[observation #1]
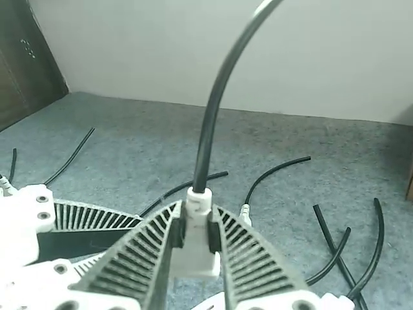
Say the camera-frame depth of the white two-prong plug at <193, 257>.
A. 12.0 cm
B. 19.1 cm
A.

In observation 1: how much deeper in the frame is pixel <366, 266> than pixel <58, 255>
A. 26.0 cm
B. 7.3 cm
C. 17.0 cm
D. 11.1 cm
D.

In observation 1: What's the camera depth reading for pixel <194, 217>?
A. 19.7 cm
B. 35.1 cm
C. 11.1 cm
C.

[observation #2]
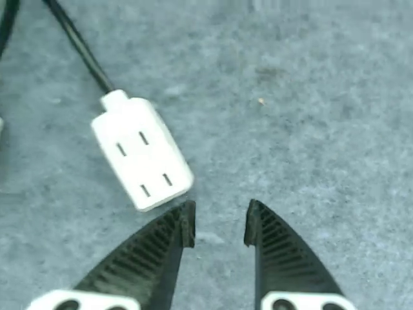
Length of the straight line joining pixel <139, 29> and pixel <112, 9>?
1.6 cm

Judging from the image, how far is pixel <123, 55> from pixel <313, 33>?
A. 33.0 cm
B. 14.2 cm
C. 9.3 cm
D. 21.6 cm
C.

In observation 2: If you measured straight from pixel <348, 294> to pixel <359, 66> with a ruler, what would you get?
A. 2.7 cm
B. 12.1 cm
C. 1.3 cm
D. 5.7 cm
B.

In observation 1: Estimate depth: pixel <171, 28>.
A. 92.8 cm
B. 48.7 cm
B.

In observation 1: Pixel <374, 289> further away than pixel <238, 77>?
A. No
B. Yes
A.

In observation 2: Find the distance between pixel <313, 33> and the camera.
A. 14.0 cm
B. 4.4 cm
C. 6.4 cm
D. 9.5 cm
A.

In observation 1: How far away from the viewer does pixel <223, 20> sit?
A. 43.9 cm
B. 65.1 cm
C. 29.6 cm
A.

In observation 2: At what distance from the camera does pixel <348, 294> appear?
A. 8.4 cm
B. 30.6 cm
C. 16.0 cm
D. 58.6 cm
C.

